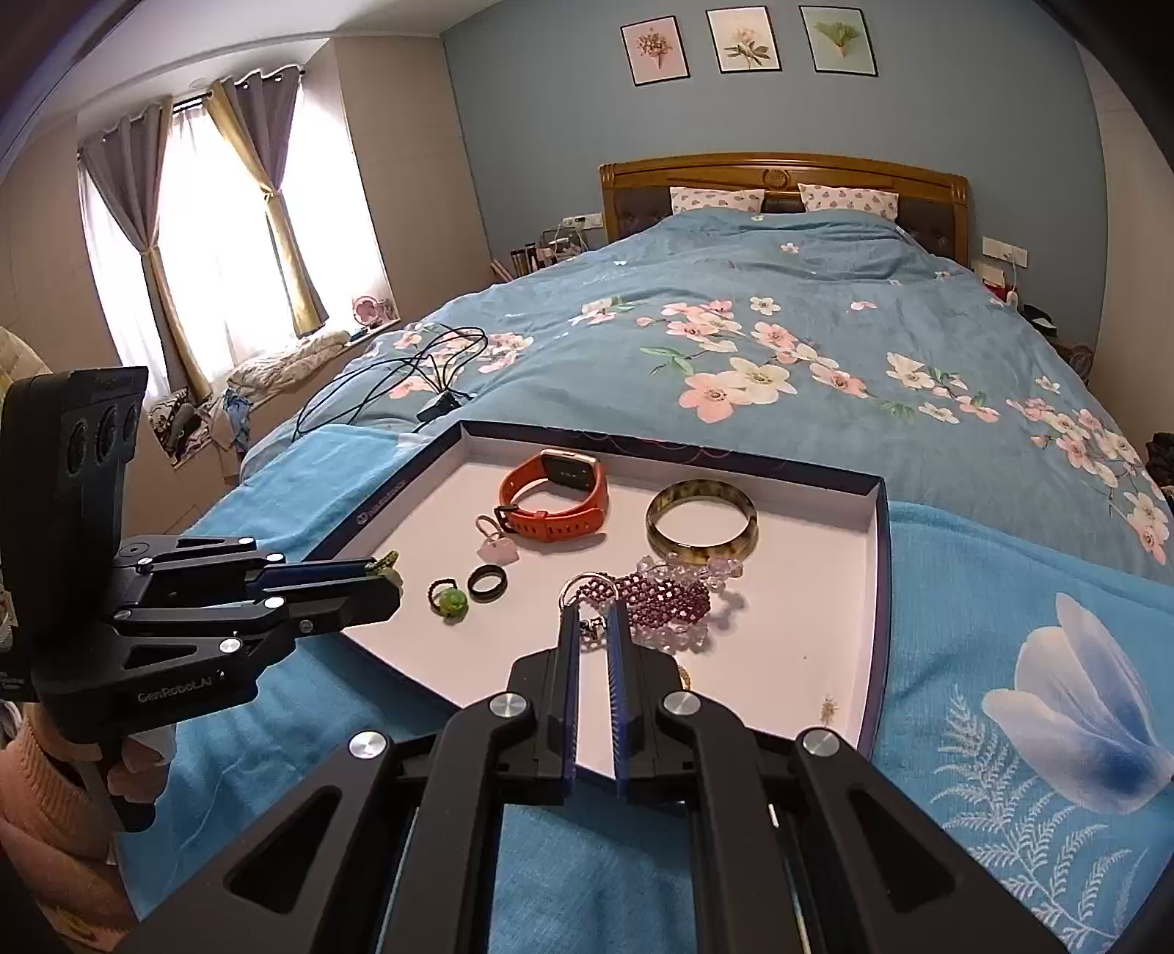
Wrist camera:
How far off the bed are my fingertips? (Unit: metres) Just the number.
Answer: 0.065
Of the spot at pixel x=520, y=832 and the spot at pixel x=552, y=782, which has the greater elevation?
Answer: spot at pixel x=552, y=782
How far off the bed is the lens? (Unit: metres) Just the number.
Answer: 0.174
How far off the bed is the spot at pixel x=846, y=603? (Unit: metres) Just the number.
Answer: 0.000
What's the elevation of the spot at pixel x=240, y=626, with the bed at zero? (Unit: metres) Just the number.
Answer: 0.098
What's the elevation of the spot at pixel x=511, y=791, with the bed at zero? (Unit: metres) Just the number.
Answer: 0.097
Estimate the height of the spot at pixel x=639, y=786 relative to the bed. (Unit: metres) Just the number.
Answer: 0.094
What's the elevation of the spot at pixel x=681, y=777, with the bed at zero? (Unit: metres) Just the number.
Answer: 0.095
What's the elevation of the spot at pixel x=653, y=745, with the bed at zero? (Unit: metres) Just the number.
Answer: 0.093
